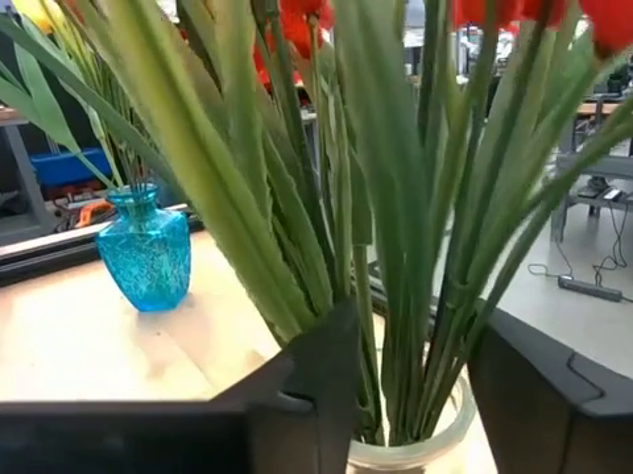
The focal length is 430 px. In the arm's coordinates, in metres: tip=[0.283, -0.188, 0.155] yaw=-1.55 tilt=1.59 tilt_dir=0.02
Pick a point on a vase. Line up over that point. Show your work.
Vase: at (144, 241)
Spot straight below the gripper: below the picture
Error right in the picture ≈ -0.241 m
Error up in the picture ≈ 0.293 m
Picture right, in the arm's axes = (cos(yaw), sin(yaw)) = (cos(-1.55), sin(-1.55)) = (0.021, -1.000)
Picture up, in the arm's axes = (-sin(yaw), cos(yaw)) = (1.000, 0.021)
Move = error right × picture right + error up × picture up = -0.241 × (0.021, -1.000) + 0.293 × (1.000, 0.021) = (0.288, 0.247) m
New position = tip + move = (0.283, -0.188) + (0.288, 0.247) = (0.571, 0.059) m
Distance to move = √(0.288² + 0.247²) = 0.379 m
Already lined up (within 0.02 m)? 0.379 ≥ 0.02, so no
